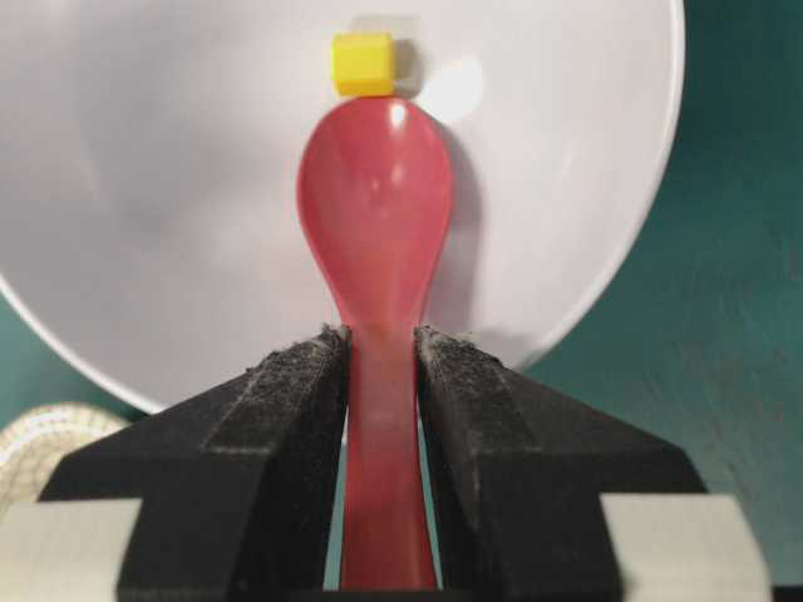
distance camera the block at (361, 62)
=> Roughly 19.4 cm from the viewpoint.
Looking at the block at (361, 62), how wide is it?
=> 1.4 cm or so.
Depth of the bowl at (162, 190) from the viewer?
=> It's 20.3 cm away.
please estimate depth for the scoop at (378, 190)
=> Roughly 19.2 cm.
